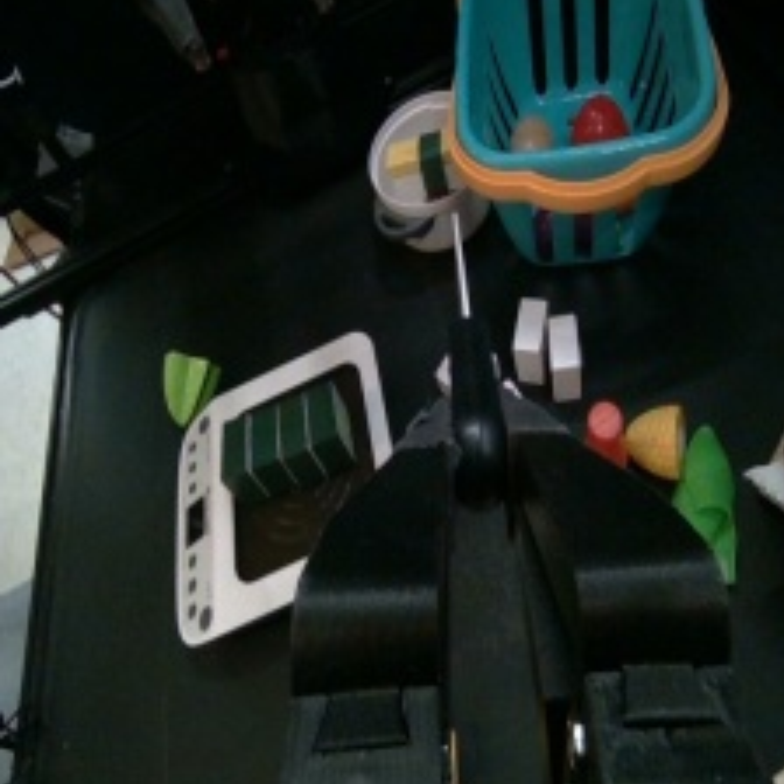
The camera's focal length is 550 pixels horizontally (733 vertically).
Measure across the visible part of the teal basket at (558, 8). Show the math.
Actual span ≈ 17.9 cm
Edge pixels: (456, 87), (726, 87)
Span in pixels = 726 - 456 = 270 px
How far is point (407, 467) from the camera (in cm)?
10.4
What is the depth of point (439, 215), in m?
0.464
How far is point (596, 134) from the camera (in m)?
0.451
